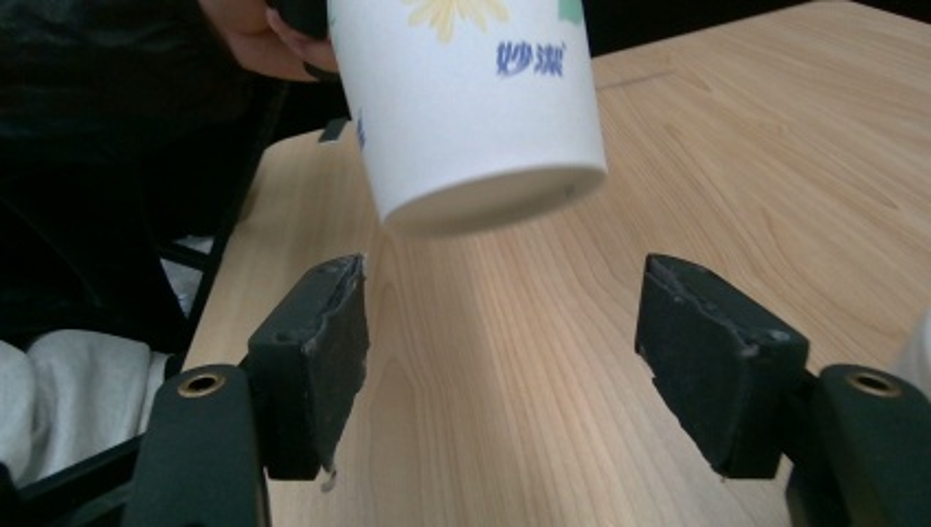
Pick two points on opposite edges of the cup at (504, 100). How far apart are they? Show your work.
Real size ≈ 5.0 cm
Edges: (357, 123), (593, 87)
Size in the image = √((593 - 357)² + (123 - 87)²) = 239 px
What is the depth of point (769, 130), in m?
0.333
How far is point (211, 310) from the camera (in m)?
0.312
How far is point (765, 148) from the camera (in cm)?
31.9
